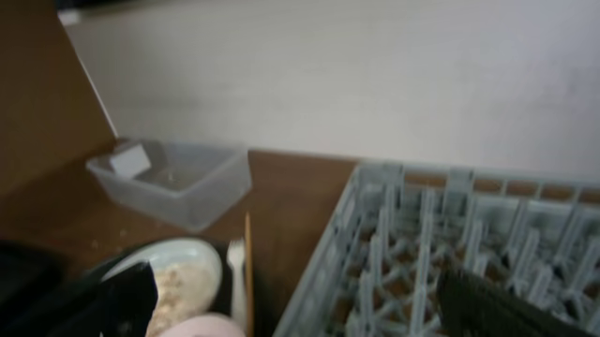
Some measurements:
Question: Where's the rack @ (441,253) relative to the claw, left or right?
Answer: right

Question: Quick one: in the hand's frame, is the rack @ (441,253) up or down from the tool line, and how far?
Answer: 20.3 cm down

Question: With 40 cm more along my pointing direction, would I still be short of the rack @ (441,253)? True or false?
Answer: false

